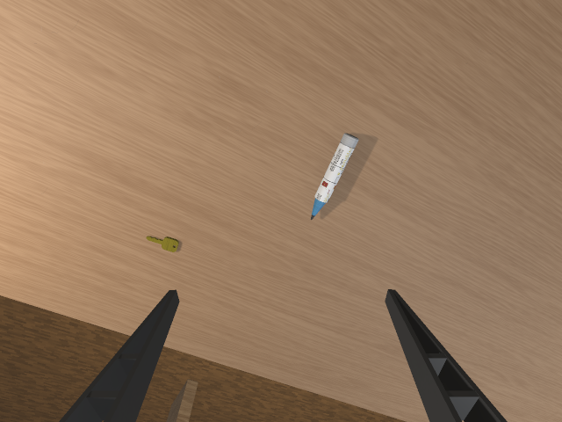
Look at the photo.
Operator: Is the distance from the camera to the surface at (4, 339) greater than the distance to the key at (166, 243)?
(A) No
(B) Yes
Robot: B
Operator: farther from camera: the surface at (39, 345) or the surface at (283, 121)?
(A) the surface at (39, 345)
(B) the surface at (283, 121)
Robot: A
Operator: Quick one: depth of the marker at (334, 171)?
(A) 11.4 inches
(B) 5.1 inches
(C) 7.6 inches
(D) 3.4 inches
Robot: A
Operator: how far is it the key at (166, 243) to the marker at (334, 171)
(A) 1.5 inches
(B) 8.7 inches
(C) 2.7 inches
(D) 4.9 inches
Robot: B
